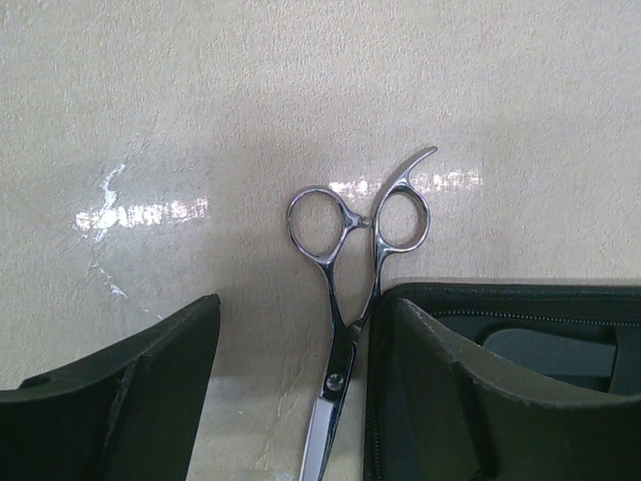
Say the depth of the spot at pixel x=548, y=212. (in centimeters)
About 15.9 centimeters.

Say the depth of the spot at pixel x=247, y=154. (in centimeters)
About 14.6 centimeters.

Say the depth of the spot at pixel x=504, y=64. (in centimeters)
About 15.0 centimeters.

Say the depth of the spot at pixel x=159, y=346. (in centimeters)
About 9.7 centimeters.

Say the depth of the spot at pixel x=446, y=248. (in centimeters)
About 15.7 centimeters.

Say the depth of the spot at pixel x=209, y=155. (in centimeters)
About 14.5 centimeters.

